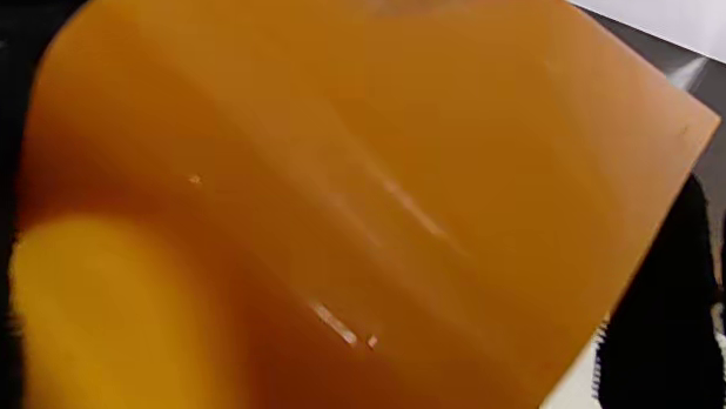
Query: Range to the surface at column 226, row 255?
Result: 0.076 m
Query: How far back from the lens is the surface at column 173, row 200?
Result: 0.077 m
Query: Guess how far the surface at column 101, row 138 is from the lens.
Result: 0.077 m
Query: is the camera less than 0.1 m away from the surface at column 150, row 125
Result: Yes
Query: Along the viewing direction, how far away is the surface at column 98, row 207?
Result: 0.080 m
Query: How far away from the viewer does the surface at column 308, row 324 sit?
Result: 0.073 m
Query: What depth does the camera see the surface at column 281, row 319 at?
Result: 0.074 m
